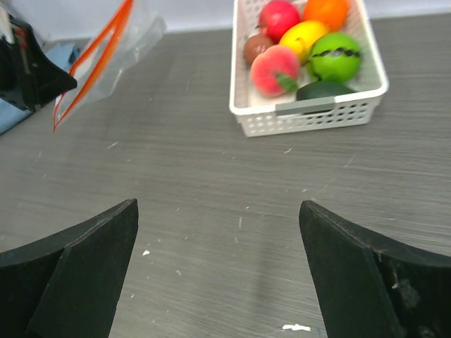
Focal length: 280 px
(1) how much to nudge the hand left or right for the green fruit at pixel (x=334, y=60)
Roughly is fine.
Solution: right 17 centimetres
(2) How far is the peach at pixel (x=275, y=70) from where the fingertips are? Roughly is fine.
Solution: ~35 centimetres
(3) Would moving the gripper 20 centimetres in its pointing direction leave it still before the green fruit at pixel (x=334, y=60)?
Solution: yes
